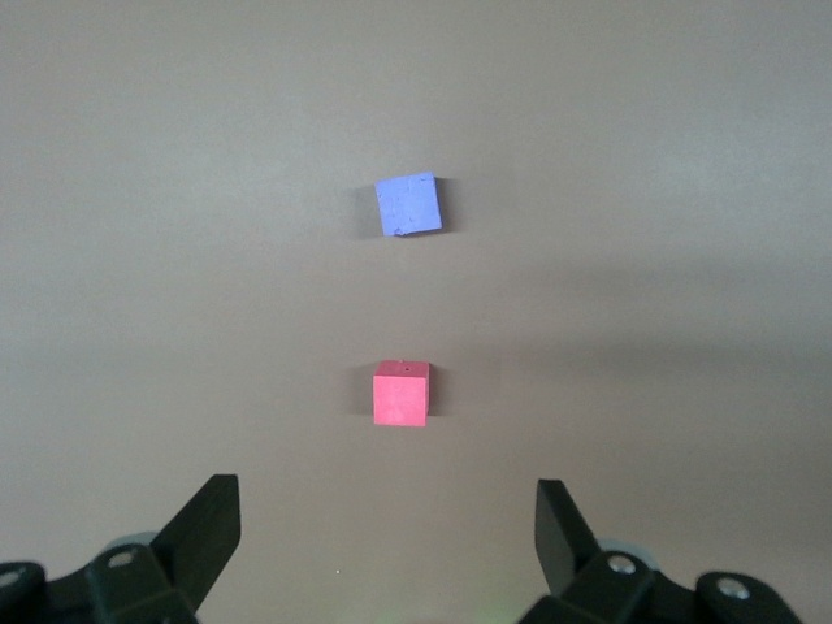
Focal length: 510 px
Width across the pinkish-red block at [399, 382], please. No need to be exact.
Approximately 6 cm
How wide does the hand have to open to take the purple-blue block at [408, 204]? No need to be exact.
Approximately 6 cm
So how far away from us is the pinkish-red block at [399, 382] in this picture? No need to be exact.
Approximately 57 cm
